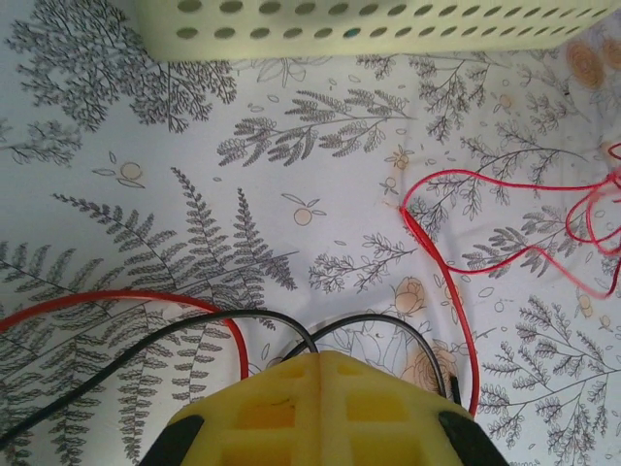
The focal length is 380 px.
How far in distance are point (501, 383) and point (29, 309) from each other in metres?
0.212

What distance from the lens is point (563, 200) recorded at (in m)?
0.238

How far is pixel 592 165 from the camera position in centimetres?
25.5

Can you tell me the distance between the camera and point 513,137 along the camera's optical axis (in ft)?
0.764

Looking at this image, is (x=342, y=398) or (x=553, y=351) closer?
(x=342, y=398)

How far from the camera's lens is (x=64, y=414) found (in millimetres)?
127

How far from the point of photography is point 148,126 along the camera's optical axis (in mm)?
155

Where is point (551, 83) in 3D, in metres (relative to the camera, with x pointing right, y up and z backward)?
(0.163, 0.103, -0.257)

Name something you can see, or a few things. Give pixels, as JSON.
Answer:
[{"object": "black cable", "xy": [194, 319]}, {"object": "red cable", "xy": [454, 293]}]

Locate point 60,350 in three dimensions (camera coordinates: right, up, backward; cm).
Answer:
(-8.8, -4.1, -13.0)

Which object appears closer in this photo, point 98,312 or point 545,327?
point 98,312

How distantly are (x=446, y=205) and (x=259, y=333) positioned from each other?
0.392ft

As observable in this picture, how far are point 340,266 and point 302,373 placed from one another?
0.315ft

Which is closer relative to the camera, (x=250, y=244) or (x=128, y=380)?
(x=128, y=380)

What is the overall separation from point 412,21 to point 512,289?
0.490ft

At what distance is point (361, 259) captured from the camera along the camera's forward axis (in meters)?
0.178

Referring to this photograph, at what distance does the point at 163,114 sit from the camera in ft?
0.519

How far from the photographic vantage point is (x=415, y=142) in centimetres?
20.4
